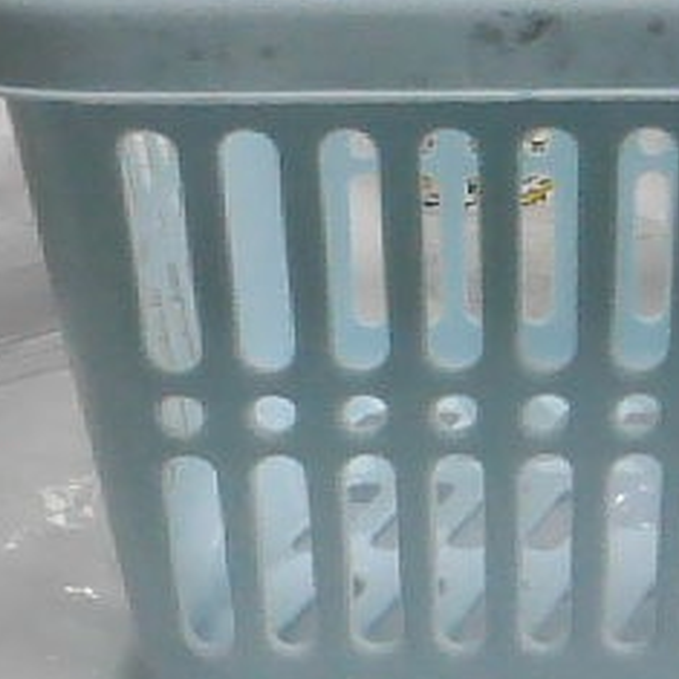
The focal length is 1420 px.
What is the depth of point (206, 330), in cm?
28.6
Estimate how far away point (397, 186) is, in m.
0.27
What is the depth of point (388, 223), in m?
0.28
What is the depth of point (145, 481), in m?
0.31
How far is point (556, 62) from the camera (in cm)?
24.1
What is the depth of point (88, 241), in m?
0.28
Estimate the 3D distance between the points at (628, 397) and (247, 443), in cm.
8.1
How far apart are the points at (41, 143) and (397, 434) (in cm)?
9.2
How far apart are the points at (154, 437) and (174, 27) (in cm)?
9.8
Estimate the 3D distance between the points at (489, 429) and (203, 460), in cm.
6.1
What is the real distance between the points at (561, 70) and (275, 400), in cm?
9.8
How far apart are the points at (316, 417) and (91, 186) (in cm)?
6.5
